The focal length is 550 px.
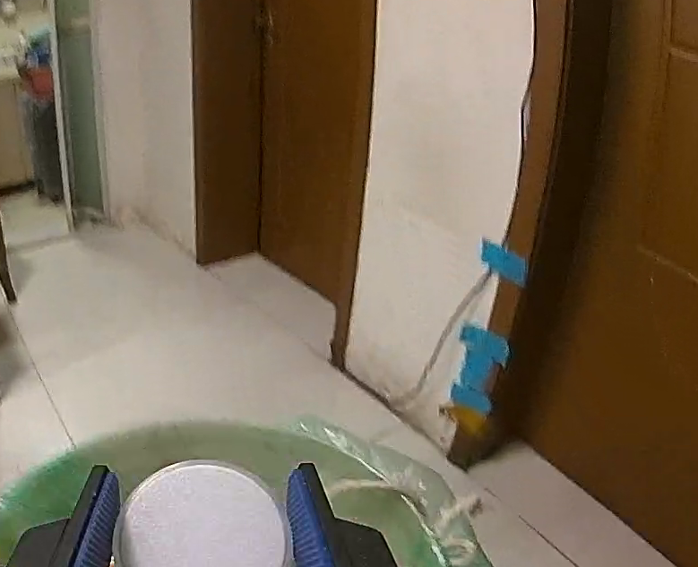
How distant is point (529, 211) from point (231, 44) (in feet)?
4.603

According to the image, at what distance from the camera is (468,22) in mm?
1047

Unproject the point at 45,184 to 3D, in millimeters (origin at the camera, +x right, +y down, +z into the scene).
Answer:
(-1647, -587, 2682)

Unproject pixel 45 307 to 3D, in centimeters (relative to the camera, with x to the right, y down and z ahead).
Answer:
(-111.1, 7.6, 180.4)

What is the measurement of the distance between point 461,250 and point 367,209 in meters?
0.301

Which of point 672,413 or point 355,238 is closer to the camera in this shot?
point 672,413

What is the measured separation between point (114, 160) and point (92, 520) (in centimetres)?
260.6

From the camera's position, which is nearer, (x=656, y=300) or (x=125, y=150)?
(x=656, y=300)

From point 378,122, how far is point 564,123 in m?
0.460

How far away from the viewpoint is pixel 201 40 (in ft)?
6.109

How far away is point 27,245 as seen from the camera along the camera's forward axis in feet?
7.391

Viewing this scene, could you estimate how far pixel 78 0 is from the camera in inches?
80.83

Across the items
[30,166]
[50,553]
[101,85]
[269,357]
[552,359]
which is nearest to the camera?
[50,553]

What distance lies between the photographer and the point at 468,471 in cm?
137.6

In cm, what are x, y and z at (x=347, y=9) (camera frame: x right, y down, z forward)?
(4.0, -85.7, 158.3)

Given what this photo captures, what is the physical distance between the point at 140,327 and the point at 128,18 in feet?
4.863

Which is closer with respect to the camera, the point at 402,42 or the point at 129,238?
the point at 402,42

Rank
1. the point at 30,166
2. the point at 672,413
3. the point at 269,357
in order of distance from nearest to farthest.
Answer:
the point at 672,413, the point at 269,357, the point at 30,166

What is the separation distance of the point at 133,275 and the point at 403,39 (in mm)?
1475

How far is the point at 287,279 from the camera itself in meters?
2.214

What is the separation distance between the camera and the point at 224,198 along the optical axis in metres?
2.204

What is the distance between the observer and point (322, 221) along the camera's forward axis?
6.434ft

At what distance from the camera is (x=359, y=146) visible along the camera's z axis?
54.25 inches
